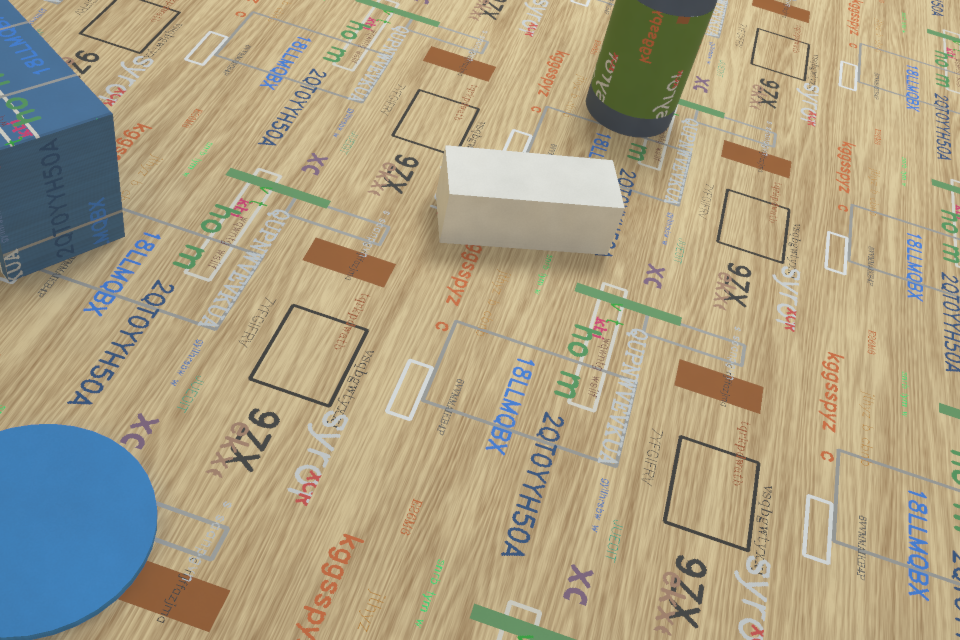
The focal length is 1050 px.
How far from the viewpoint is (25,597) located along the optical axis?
1.319 feet

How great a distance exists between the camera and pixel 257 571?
430 mm

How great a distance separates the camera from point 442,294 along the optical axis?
0.55m

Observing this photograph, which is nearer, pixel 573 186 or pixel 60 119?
pixel 60 119

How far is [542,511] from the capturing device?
1.554ft

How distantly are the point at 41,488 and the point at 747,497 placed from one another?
31.4cm

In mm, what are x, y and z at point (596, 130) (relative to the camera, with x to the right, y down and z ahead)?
(74, -121, 672)

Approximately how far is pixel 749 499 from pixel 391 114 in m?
0.32

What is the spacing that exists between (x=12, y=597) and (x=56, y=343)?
0.13 metres

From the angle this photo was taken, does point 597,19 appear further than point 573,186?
Yes

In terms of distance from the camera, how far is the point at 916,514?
510 mm

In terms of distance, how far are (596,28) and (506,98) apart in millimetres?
120

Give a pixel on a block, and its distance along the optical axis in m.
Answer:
(527,200), 0.559 m

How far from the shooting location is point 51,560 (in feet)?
1.36

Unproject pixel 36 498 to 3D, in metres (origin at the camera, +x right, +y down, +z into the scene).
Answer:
(-0.181, 0.073, 0.430)

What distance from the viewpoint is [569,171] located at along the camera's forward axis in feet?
1.91

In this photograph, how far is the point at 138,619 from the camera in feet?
1.34

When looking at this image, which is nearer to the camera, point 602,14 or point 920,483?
point 920,483
